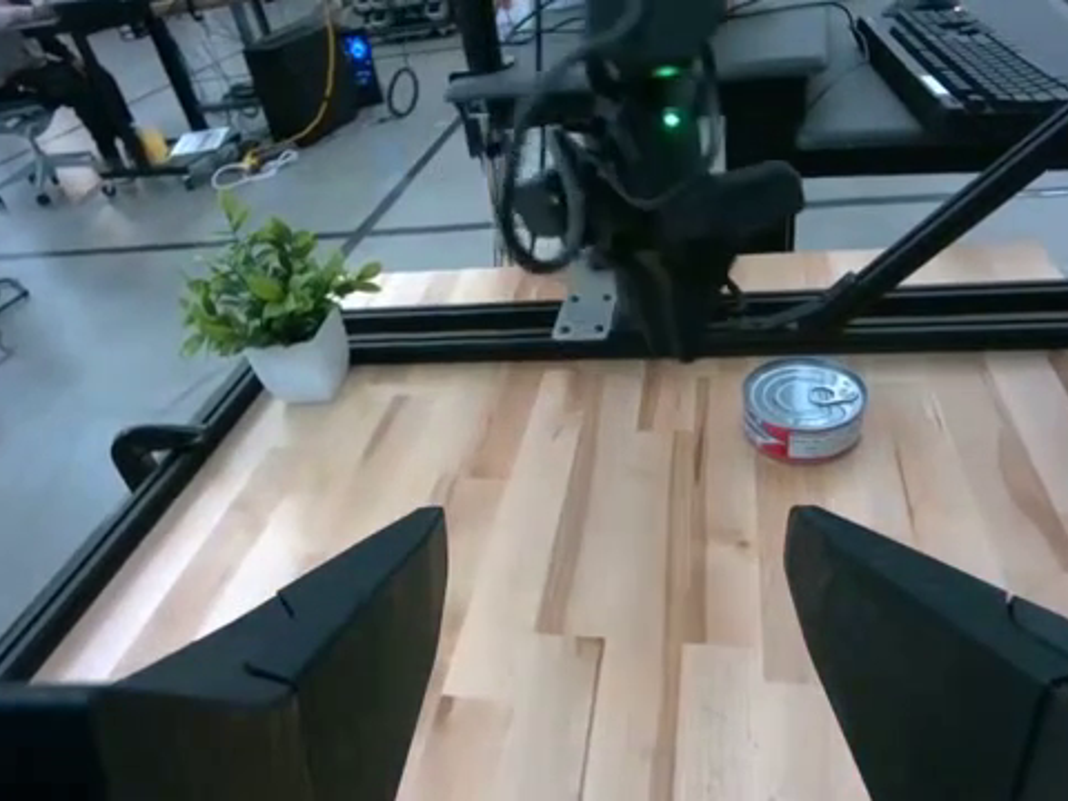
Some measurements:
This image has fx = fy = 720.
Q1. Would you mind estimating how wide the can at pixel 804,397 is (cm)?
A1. 7.9

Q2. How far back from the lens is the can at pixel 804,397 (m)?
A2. 0.512

